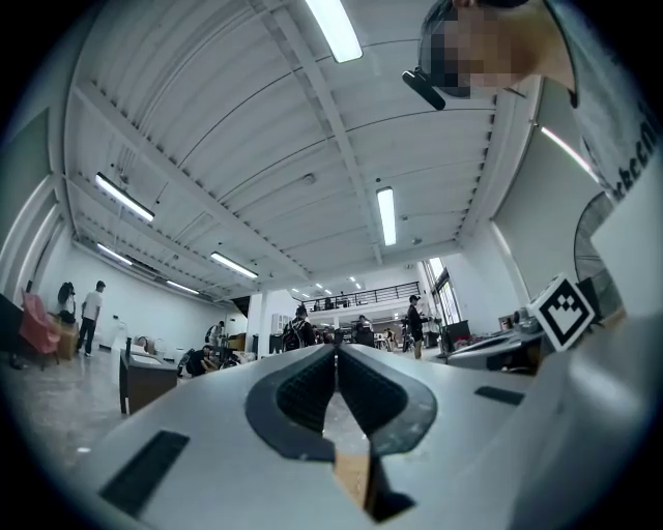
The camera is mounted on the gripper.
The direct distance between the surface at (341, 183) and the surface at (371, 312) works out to 5.68 m.
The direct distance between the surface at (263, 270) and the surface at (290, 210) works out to 2.30 m.
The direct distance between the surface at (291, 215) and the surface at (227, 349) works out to 4.29 m.
